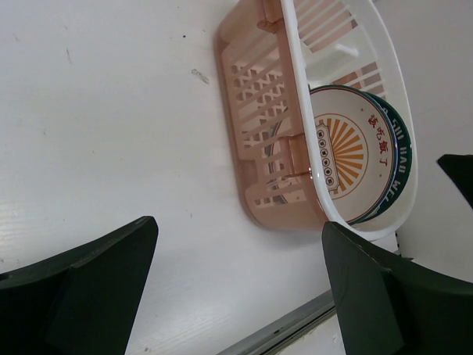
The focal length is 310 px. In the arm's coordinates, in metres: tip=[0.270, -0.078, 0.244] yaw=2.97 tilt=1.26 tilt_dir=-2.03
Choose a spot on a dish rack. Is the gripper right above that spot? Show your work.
Dish rack: pixel (284, 48)
Where the gripper would land: (95, 249)
Offset right in the image ≈ 0.125 m
Offset up in the image ≈ 0.223 m
Image right, in the arm's axes = (cos(yaw), sin(yaw)) = (cos(2.97), sin(2.97)) = (-0.985, 0.171)
Image up, in the arm's axes = (-sin(yaw), cos(yaw)) = (-0.171, -0.985)
Move = offset right × image right + offset up × image up = 0.125 × (-0.985, 0.171) + 0.223 × (-0.171, -0.985) = (-0.161, -0.198) m
New position = tip + move = (0.270, -0.078) + (-0.161, -0.198) = (0.109, -0.276) m
Length of the move = √((-0.161)² + (-0.198)²) = 0.255 m
Lined up (within 0.02 m)? 0.255 ≥ 0.02, so no
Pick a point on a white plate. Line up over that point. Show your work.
White plate: pixel (356, 140)
Where the gripper would land: (95, 249)
Offset right in the image ≈ 0.261 m
Offset up in the image ≈ 0.152 m
Image right, in the arm's axes = (cos(yaw), sin(yaw)) = (cos(2.97), sin(2.97)) = (-0.985, 0.171)
Image up, in the arm's axes = (-sin(yaw), cos(yaw)) = (-0.171, -0.985)
Move = offset right × image right + offset up × image up = 0.261 × (-0.985, 0.171) + 0.152 × (-0.171, -0.985) = (-0.283, -0.105) m
New position = tip + move = (0.270, -0.078) + (-0.283, -0.105) = (-0.013, -0.183) m
Length of the move = √((-0.283)² + (-0.105)²) = 0.302 m
Lined up before the move (within 0.02 m)? 0.302 ≥ 0.02, so no
